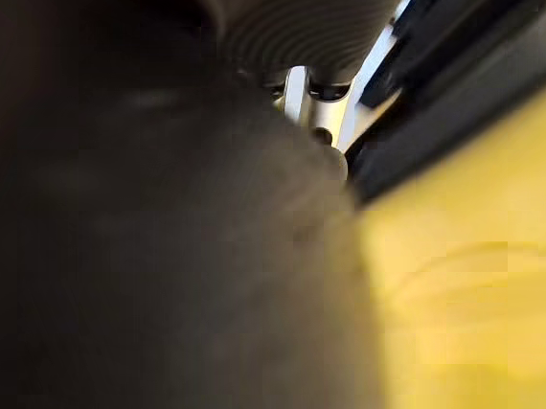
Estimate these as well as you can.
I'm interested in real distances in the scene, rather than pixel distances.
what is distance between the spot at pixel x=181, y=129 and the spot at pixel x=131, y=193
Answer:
About 2.5 centimetres.
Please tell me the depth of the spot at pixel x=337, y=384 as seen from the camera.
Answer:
It's 8.9 centimetres away.
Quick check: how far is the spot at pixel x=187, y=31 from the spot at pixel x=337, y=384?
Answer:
Around 9.6 centimetres, point to point.
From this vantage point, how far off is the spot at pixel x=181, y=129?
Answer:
The spot at pixel x=181, y=129 sits about 5.3 centimetres away.
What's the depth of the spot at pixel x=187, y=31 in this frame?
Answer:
I'd estimate 5.2 centimetres.
